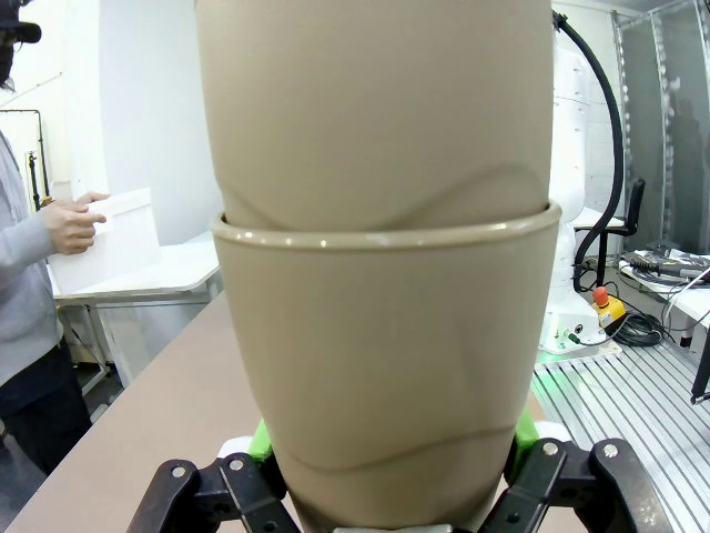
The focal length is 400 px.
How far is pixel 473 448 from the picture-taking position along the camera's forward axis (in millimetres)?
81

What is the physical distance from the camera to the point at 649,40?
2637 millimetres

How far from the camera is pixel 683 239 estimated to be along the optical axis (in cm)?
276.4

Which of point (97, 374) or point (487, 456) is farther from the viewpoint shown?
point (97, 374)

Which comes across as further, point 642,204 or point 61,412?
point 642,204

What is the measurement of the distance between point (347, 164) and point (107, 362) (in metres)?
2.80

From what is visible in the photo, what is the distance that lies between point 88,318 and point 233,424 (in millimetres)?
2262

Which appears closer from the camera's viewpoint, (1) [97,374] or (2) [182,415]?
(2) [182,415]

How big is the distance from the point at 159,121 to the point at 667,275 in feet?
8.71

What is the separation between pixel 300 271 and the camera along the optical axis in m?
0.06

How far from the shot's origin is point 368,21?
0.163 ft

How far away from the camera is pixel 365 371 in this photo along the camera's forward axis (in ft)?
0.23

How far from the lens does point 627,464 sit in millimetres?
74

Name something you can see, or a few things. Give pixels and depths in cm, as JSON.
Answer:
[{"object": "lowest tan-brown cup", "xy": [383, 379], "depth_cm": 7.0}]

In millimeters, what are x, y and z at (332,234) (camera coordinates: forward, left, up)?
(62, 4, 6)

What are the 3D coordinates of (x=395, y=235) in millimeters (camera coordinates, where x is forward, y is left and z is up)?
(60, -6, 6)

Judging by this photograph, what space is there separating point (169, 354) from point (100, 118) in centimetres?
160.4

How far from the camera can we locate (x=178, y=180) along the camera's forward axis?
8.032 feet
